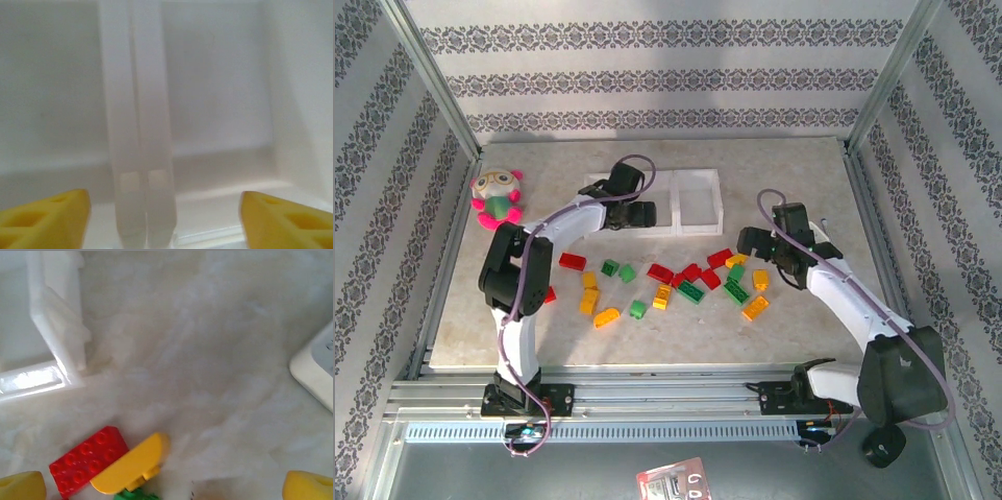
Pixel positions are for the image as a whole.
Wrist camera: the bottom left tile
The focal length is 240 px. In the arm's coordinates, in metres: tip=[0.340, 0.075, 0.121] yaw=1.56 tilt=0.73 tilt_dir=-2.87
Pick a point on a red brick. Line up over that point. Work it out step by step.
Red brick: pixel (89, 460)
Going straight down, the gripper lands at: (196, 466)
Offset right in the image ≈ -0.085 m
Offset up in the image ≈ 0.006 m
Image right, in the arm's axes = (cos(yaw), sin(yaw)) = (cos(1.56), sin(1.56)) = (0.011, 1.000)
Image up, in the arm's axes = (-sin(yaw), cos(yaw)) = (-1.000, 0.011)
Move = offset right × image right + offset up × image up = -0.085 × (0.011, 1.000) + 0.006 × (-1.000, 0.011) = (-0.007, -0.085) m
Target = tip + move = (0.340, 0.075) + (-0.007, -0.085) = (0.333, -0.010) m
Distance to move = √((-0.007)² + (-0.085)²) = 0.085 m
Lined up before moving (within 0.02 m)? 0.085 ≥ 0.02, so no
